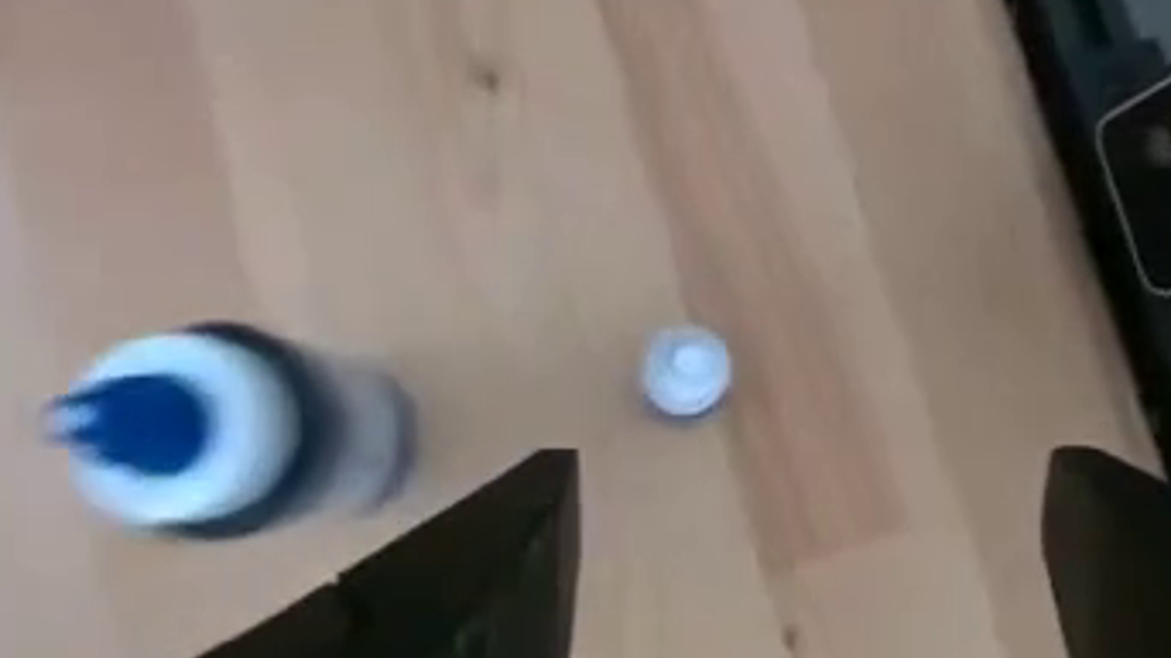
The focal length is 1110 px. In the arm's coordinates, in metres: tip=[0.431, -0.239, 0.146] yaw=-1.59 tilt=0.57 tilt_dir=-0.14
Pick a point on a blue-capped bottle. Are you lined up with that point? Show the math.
Blue-capped bottle: pixel (217, 433)
Going straight down, the gripper lands at: (682, 528)
Error right in the image ≈ -0.070 m
Error up in the image ≈ 0.011 m
Image right, in the arm's axes = (cos(yaw), sin(yaw)) = (cos(-1.59), sin(-1.59)) = (-0.019, -1.000)
Image up, in the arm's axes = (-sin(yaw), cos(yaw)) = (1.000, -0.019)
Move = error right × image right + error up × image up = -0.070 × (-0.019, -1.000) + 0.011 × (1.000, -0.019) = (0.012, 0.070) m
Target = tip + move = (0.431, -0.239) + (0.012, 0.070) = (0.443, -0.169) m
Length of the move = √(0.012² + 0.070²) = 0.071 m
Lined up (within 0.02 m)? 0.071 ≥ 0.02, so no
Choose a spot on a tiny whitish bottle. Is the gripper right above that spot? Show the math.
Tiny whitish bottle: pixel (679, 371)
Going straight down, the gripper lands at: (682, 528)
Error right in the image ≈ -0.004 m
Error up in the image ≈ 0.029 m
Image right, in the arm's axes = (cos(yaw), sin(yaw)) = (cos(-1.59), sin(-1.59)) = (-0.019, -1.000)
Image up, in the arm's axes = (-sin(yaw), cos(yaw)) = (1.000, -0.019)
Move = error right × image right + error up × image up = -0.004 × (-0.019, -1.000) + 0.029 × (1.000, -0.019) = (0.029, 0.003) m
Target = tip + move = (0.431, -0.239) + (0.029, 0.003) = (0.460, -0.236) m
Length of the move = √(0.029² + 0.003²) = 0.029 m
Lined up (within 0.02 m)? 0.029 ≥ 0.02, so no
